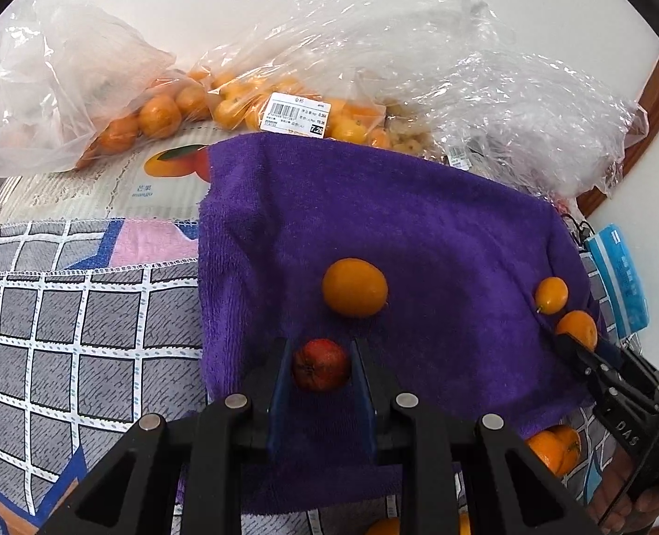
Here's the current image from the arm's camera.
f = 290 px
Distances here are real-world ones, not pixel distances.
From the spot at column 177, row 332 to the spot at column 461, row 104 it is 29.1 cm.
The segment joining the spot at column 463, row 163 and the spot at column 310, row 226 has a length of 17.0 cm.
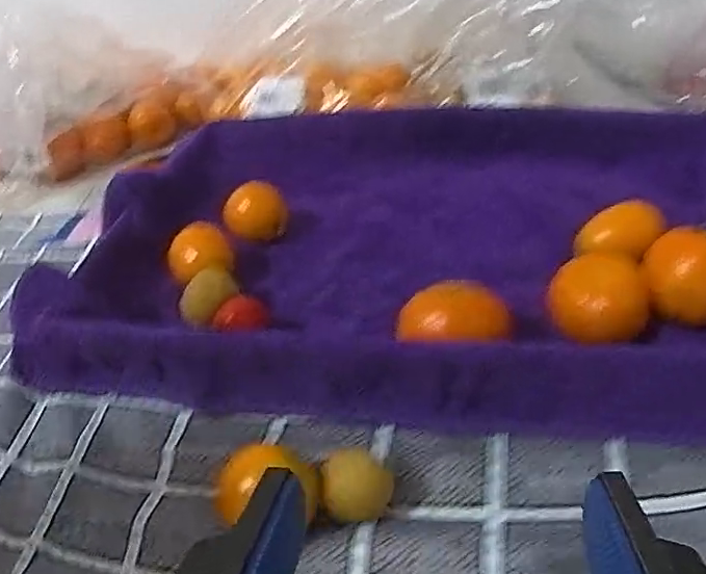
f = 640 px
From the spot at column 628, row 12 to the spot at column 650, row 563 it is 33.3 cm.
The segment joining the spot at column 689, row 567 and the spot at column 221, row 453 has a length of 19.3 cm.
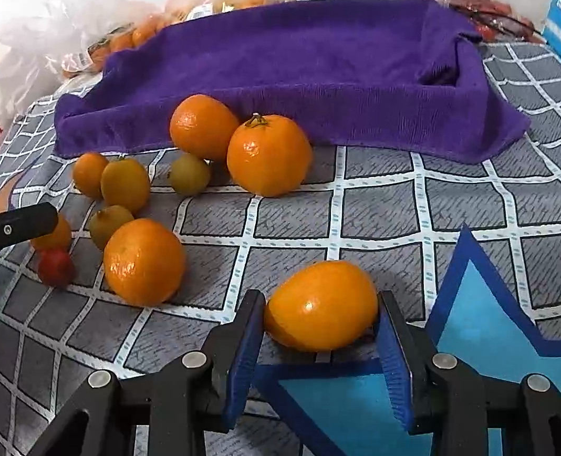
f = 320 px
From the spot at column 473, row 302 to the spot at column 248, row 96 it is 15.8 cm.
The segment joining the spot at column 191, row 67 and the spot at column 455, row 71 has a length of 25.5 cm.
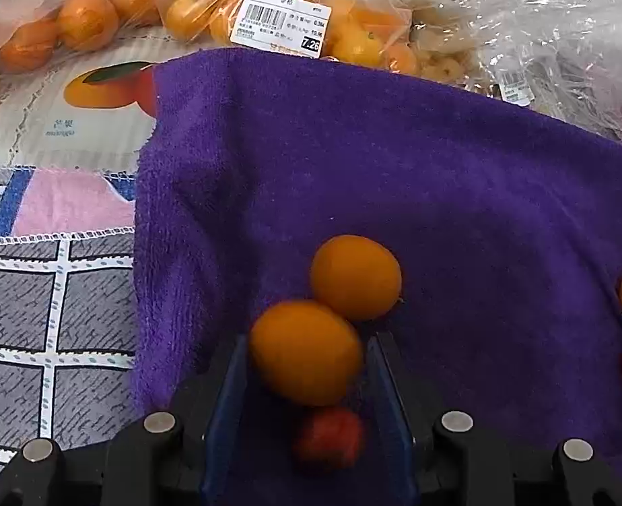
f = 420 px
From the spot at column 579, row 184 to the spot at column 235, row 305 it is 24.3 cm.
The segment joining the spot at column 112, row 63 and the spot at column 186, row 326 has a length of 18.3 cm.
